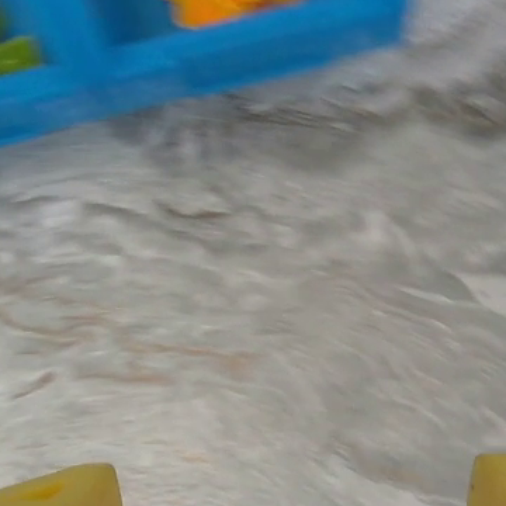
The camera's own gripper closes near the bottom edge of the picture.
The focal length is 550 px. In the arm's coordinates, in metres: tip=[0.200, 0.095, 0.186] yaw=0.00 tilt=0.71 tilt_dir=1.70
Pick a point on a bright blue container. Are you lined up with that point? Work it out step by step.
Bright blue container: at (92, 6)
Where the gripper would land if lowered vertically: (333, 445)
Error right in the picture ≈ -0.097 m
Error up in the picture ≈ 0.193 m
Picture right, in the arm's axes = (cos(yaw), sin(yaw)) = (cos(0.00), sin(0.00)) = (1.000, 0.000)
Picture up, in the arm's axes = (-sin(yaw), cos(yaw)) = (0.000, 1.000)
Move = error right × picture right + error up × picture up = -0.097 × (1.000, 0.000) + 0.193 × (0.000, 1.000) = (-0.097, 0.193) m
New position = tip + move = (0.200, 0.095) + (-0.097, 0.193) = (0.103, 0.288) m
Distance to move = √((-0.097)² + 0.193²) = 0.216 m
Lined up (within 0.02 m)? 0.216 ≥ 0.02, so no
